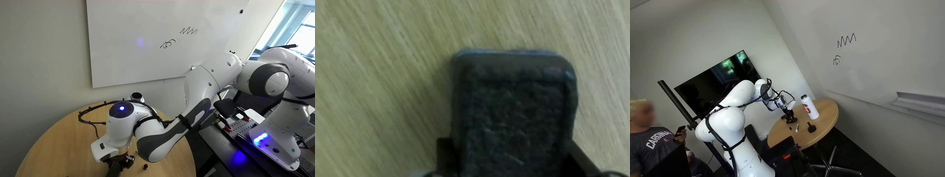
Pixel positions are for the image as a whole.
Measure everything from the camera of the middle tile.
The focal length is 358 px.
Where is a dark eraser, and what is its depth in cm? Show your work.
Location: (518, 134)
Opposite edges: (453, 144), (570, 144)
Apparent span = 570 − 453 = 117 px
Actual span ≈ 4.7 cm
Depth = focal length × actual span / apparent span = 358 × 4.7 / 117 = 14.4 cm
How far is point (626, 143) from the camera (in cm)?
17.8
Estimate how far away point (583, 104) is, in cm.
17.1
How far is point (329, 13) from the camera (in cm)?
15.6
